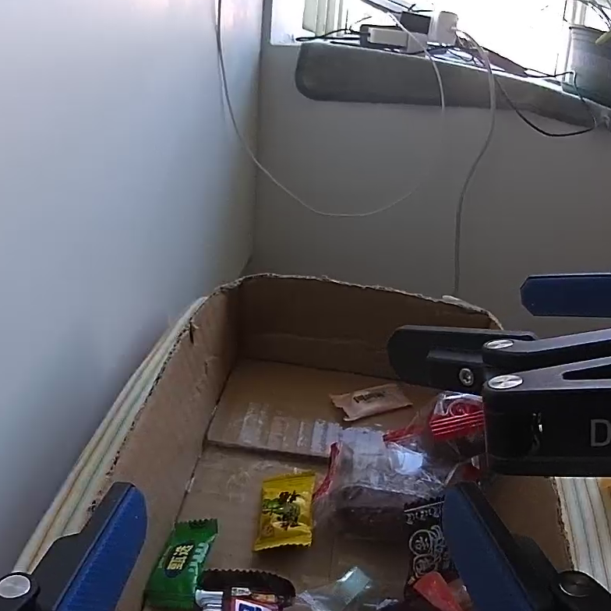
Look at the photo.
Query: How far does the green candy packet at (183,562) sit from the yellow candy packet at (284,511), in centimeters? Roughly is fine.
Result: 5
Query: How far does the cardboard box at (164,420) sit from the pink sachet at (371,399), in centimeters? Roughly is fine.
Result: 13
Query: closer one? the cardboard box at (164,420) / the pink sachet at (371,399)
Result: cardboard box
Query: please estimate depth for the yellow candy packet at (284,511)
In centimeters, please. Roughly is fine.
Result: 22
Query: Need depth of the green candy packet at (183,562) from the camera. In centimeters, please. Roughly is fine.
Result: 19
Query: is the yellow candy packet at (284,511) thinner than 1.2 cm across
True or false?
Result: False
